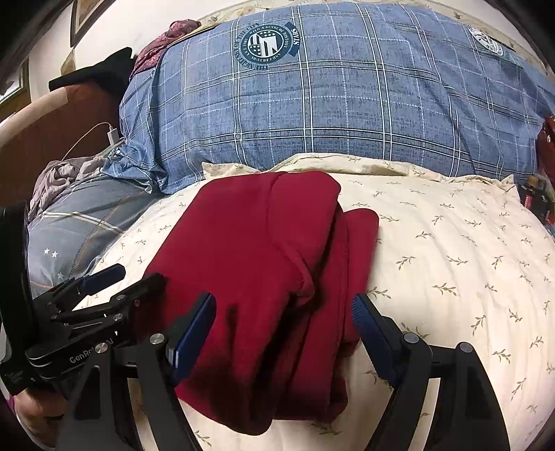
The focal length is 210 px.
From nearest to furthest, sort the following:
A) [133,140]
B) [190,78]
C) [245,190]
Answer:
[245,190], [190,78], [133,140]

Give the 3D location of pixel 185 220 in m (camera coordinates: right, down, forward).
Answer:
(-0.100, -0.015, 0.207)

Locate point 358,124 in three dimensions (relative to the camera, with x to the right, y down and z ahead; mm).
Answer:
(154, -217, 356)

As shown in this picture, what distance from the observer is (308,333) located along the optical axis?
12.3cm

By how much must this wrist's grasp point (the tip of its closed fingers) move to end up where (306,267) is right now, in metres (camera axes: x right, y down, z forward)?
(0.016, -0.015, 0.004)

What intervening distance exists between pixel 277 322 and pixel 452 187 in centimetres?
41.1

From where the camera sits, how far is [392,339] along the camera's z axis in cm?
6.9

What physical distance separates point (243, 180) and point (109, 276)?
0.180 metres

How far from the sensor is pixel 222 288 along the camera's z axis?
5.29 inches

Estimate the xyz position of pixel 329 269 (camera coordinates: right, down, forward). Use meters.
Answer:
(0.036, 0.026, 0.152)

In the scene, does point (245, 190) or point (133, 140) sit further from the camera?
point (133, 140)

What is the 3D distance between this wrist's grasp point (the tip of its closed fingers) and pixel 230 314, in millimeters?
35

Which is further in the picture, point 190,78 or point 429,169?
point 190,78

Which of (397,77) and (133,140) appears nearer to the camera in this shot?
(397,77)

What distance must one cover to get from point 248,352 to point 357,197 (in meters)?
0.272

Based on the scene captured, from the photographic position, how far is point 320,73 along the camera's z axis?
34.0 centimetres

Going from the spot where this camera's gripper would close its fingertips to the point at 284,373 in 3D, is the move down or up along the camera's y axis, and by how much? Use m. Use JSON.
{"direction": "down", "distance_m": 0.043}

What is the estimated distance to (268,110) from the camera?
395mm

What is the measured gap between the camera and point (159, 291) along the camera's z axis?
0.136 m

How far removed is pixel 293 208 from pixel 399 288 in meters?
0.122

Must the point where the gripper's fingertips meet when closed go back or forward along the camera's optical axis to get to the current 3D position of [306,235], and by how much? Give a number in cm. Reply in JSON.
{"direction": "forward", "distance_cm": 2.5}

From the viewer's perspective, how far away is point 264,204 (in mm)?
193

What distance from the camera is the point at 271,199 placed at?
7.55 inches

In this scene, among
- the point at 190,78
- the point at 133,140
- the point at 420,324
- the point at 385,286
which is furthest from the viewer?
the point at 133,140

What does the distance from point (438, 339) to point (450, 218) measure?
0.608 feet

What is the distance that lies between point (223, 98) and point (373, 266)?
0.467m

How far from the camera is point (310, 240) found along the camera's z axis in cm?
15.0
